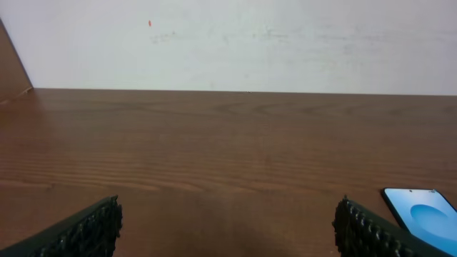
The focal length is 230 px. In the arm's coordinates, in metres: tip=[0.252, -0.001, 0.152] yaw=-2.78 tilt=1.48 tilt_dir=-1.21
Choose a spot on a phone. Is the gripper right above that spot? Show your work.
Phone: at (424, 213)
Going straight down, the gripper lands: below the picture
Offset right in the picture ≈ 0.244 m
Offset up in the picture ≈ 0.125 m
Picture right, in the arm's axes = (cos(yaw), sin(yaw)) = (cos(-2.78), sin(-2.78)) = (-0.935, -0.354)
Picture up, in the arm's axes = (-sin(yaw), cos(yaw)) = (0.354, -0.935)
Move = offset right · picture right + offset up · picture up = 0.244 · (-0.935, -0.354) + 0.125 · (0.354, -0.935) = (-0.184, -0.203) m
Target = tip + move = (0.252, -0.001) + (-0.184, -0.203) = (0.068, -0.204) m
Length of the move = √((-0.184)² + (-0.203)²) = 0.274 m
Lined up (within 0.02 m)? 0.274 ≥ 0.02, so no
